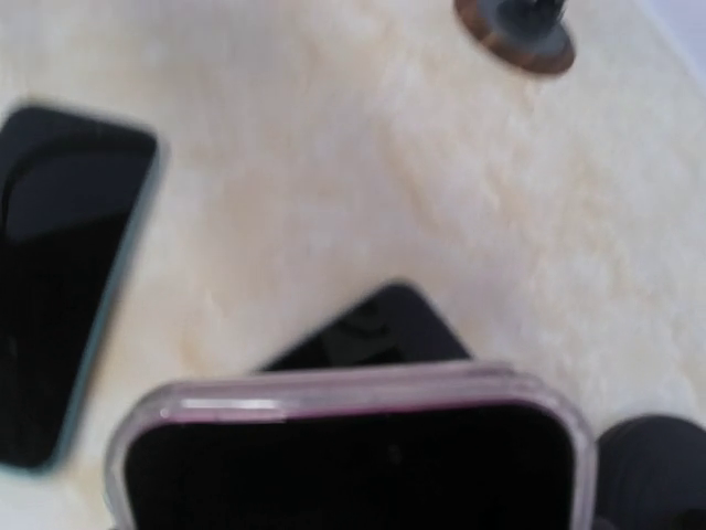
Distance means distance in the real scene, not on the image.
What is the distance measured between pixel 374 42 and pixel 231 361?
0.204 m

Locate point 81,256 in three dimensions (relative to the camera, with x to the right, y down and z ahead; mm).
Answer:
(-101, -3, 201)

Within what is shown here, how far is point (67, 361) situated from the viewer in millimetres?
184

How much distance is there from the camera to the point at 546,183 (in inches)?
11.94

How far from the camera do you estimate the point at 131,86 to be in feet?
0.825

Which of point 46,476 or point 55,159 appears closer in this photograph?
point 46,476

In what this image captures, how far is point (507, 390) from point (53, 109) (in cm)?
22.7

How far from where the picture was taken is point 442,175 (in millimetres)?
282

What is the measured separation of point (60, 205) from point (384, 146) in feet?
0.508

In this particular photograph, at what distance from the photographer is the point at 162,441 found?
3.04 inches

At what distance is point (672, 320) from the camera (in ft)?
0.944

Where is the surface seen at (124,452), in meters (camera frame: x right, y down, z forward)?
(-0.033, 0.027, 0.077)

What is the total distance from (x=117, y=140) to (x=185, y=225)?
0.047m

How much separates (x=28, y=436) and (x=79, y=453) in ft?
0.062

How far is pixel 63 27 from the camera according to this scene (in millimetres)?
256

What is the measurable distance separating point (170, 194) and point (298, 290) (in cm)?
6.8

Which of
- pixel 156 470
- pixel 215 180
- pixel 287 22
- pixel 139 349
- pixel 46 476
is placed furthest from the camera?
pixel 287 22

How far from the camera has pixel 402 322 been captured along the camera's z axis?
229mm

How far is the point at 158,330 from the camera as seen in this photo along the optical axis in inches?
8.14

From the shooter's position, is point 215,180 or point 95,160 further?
point 215,180

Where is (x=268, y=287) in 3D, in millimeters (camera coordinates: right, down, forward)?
(-32, 9, 228)

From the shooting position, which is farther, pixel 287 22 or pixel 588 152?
pixel 588 152

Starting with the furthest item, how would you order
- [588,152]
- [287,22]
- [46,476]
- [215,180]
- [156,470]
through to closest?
[588,152] → [287,22] → [215,180] → [46,476] → [156,470]
